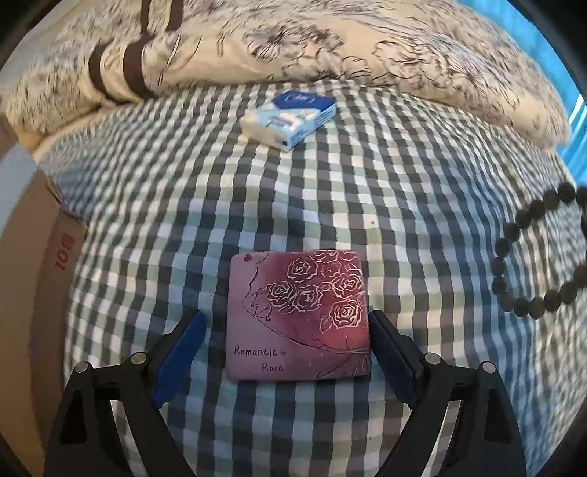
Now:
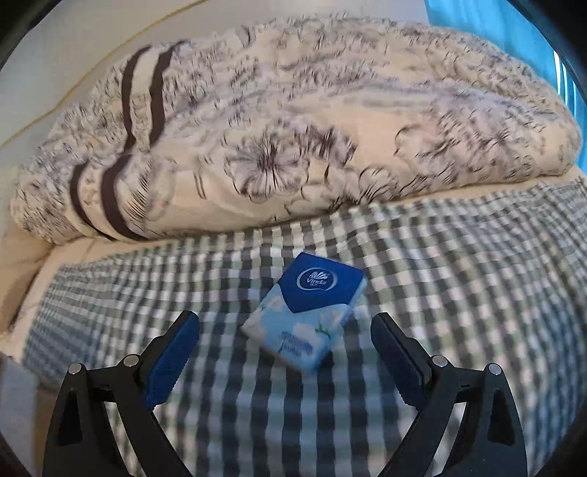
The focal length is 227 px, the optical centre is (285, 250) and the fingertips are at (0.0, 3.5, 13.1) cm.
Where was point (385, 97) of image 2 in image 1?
[376, 22]
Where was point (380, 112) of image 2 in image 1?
[368, 27]
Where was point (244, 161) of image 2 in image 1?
[259, 37]
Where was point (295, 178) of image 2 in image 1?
[294, 52]
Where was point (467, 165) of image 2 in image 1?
[433, 80]
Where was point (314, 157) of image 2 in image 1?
[311, 42]
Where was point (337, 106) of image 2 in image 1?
[336, 20]
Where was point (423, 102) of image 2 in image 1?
[406, 32]
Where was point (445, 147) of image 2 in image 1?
[416, 62]
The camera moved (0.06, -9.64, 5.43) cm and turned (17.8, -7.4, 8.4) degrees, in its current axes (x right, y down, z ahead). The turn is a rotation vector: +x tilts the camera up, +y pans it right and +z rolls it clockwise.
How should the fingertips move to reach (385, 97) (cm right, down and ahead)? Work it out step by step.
Same point in image 1: (376, 22)
Lens distortion: significant, but it mostly cancels in the depth
Corrected for the turn = (376, 22) rotated by (-17.8, 7.4, -8.4) degrees = (363, 116)
Disparity in x = 363 - 385 = -22 px
Pixels from centre = 363 - 285 = 78 px
Depth = (focal length * move right - pixels from centre * move ahead) / disparity = (227 * 0.06 - 78 * 5.43) / (-22) = (13.62 - 423.54) / (-22) = -409.92 / (-22) = 18.6 cm
Right of the camera ~ 10.9 cm
Down from the camera ~ -16.6 cm
From the fingertips = (right, down, depth) - fingertips = (10.9, -16.6, 18.6) - (0.0, 3.5, 13.1) = (10.9, -20.1, 5.5) cm
Is that point where the fingertips would close? no
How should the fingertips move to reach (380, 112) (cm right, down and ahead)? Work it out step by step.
Same point in image 1: (368, 27)
Lens distortion: significant, but it mostly cancels in the depth
Corrected for the turn = (368, 27) rotated by (-17.8, 7.4, -8.4) degrees = (357, 121)
Disparity in x = 357 - 380 = -23 px
Pixels from centre = 357 - 285 = 72 px
Depth = (focal length * move right - pixels from centre * move ahead) / disparity = (227 * 0.06 - 72 * 5.43) / (-23) = (13.62 - 390.96) / (-23) = -377.34 / (-23) = 16.4 cm
Right of the camera ~ 8.6 cm
Down from the camera ~ -12.6 cm
From the fingertips = (right, down, depth) - fingertips = (8.6, -12.6, 16.4) - (0.0, 3.5, 13.1) = (8.6, -16.1, 3.3) cm
Is that point where the fingertips would close? no
